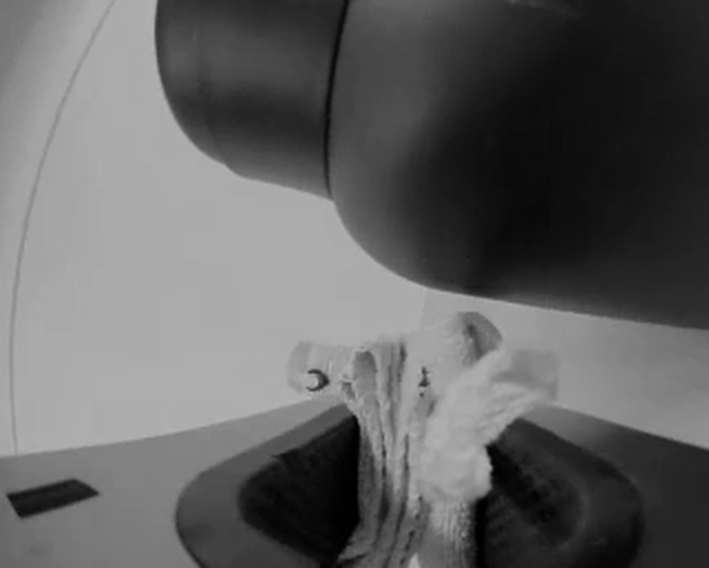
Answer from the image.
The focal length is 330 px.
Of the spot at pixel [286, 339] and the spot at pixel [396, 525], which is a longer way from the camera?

The spot at pixel [286, 339]

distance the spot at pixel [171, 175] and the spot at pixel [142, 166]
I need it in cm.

12.1 centimeters

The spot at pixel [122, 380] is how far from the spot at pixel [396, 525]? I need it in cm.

123.7 centimeters

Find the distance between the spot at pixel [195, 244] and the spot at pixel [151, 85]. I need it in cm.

59.6 centimeters

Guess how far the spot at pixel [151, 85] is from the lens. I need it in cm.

97.8 centimeters

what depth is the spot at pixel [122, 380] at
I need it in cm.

102.7 centimeters

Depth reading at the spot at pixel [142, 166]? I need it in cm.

99.0 centimeters

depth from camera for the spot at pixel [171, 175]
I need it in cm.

98.4 centimeters

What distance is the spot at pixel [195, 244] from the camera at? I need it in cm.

98.7 centimeters

